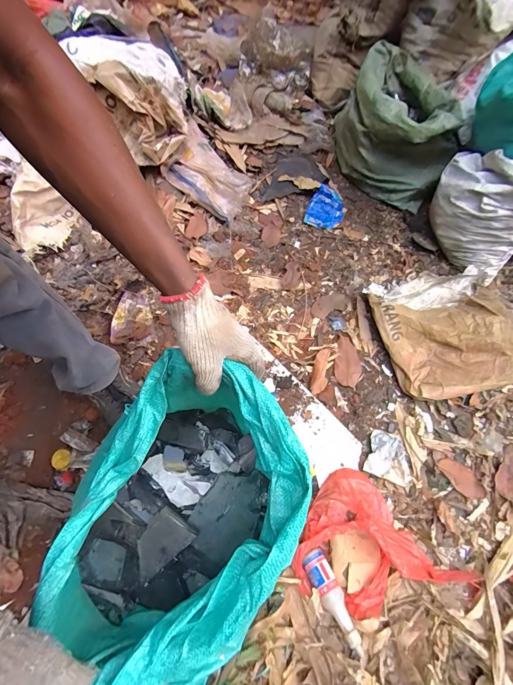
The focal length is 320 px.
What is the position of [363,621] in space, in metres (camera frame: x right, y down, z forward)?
(0.190, 0.496, 0.567)

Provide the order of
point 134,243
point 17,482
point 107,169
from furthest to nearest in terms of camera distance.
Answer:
point 17,482 > point 134,243 > point 107,169

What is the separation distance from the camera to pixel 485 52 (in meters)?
0.974

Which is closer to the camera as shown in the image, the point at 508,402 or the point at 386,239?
the point at 508,402

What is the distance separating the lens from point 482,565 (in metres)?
0.660

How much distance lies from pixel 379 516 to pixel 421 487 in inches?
6.67

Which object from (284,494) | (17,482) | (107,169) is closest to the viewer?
(107,169)

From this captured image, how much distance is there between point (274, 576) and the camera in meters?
0.328

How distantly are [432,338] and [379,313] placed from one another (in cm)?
14.9

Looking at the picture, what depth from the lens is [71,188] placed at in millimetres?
278

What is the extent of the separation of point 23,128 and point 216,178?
0.821m

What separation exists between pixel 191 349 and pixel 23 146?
22.2 centimetres

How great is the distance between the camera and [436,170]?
1.005m

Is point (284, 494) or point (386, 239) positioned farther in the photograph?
point (386, 239)

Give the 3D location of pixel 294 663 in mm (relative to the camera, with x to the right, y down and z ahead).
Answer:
(64, 543, 540)

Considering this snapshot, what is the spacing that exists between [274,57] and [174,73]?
594mm

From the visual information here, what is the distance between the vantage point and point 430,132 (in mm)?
885

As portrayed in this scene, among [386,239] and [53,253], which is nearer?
[53,253]

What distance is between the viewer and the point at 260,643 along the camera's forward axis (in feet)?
1.755

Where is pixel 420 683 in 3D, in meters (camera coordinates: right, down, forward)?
(0.266, 0.551, 0.515)

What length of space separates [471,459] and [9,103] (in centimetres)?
99.4

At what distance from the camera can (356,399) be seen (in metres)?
0.827

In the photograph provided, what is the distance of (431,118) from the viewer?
87.6 centimetres
